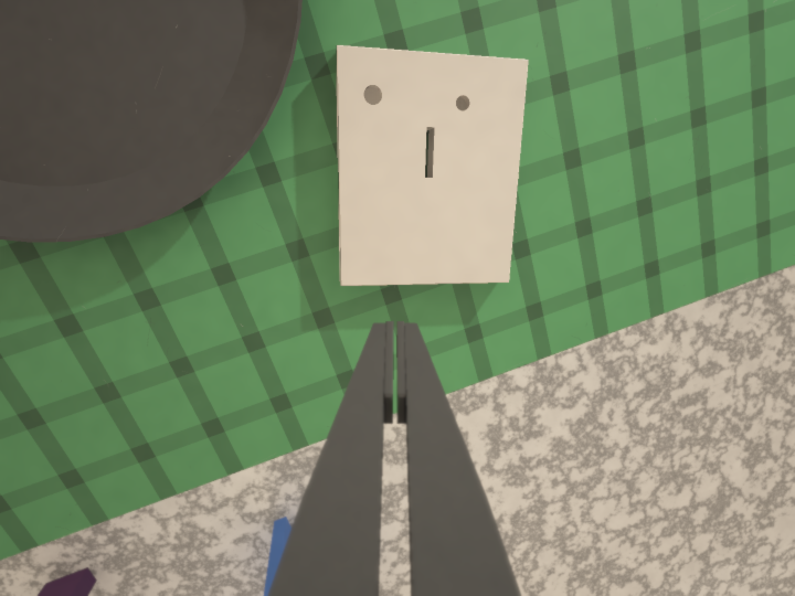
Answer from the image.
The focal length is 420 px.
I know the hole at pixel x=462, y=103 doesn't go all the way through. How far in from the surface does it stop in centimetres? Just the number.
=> 0.6
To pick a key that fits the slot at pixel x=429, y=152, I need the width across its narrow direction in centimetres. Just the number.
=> 0.5
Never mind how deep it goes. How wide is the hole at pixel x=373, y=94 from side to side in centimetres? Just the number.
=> 1.0
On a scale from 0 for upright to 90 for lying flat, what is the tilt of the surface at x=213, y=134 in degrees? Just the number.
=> 64
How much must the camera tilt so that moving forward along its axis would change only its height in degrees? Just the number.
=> 18
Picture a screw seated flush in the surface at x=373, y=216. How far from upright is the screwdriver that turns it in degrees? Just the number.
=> 0
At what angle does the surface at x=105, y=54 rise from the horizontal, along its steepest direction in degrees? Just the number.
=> 0
